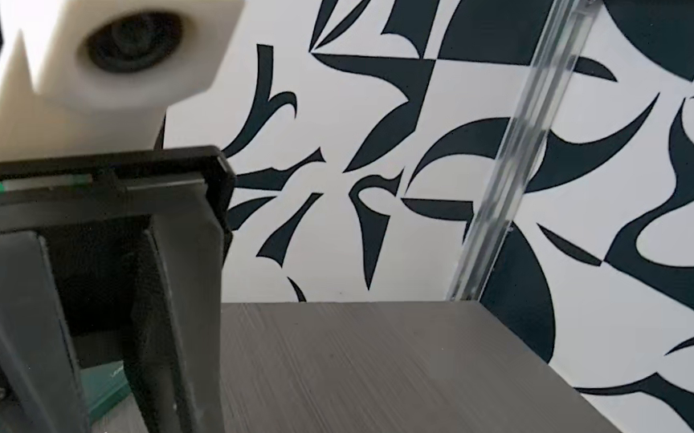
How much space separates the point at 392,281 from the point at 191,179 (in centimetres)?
72.1

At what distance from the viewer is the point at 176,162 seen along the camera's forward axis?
16.6cm

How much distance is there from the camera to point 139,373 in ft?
0.53

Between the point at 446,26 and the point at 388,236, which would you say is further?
the point at 388,236

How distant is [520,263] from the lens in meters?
0.85

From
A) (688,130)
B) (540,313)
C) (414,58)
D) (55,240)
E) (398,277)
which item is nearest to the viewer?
(55,240)

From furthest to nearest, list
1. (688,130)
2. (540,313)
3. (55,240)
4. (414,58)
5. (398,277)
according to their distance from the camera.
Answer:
(398,277)
(540,313)
(414,58)
(688,130)
(55,240)

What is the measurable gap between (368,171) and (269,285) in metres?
0.20

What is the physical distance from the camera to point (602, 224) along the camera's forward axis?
2.466ft

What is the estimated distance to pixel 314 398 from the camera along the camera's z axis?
0.56m

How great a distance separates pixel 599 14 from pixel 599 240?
9.68 inches

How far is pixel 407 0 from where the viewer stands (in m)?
0.72

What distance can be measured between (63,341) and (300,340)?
1.800ft

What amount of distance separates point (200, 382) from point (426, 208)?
731 mm

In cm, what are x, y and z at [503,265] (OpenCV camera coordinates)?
(20.1, 7.1, 87.7)

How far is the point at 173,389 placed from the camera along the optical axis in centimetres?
14.4

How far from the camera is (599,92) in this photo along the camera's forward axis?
0.77 m

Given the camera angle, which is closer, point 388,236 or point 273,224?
point 273,224

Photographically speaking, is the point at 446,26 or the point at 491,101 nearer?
the point at 446,26

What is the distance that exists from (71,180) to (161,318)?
4.7cm

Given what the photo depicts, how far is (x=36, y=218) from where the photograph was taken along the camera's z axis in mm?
127

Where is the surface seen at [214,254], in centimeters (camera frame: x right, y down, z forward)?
(-3.8, 1.0, 15.0)

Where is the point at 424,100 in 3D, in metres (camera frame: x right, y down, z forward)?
(0.083, -0.135, 0.779)
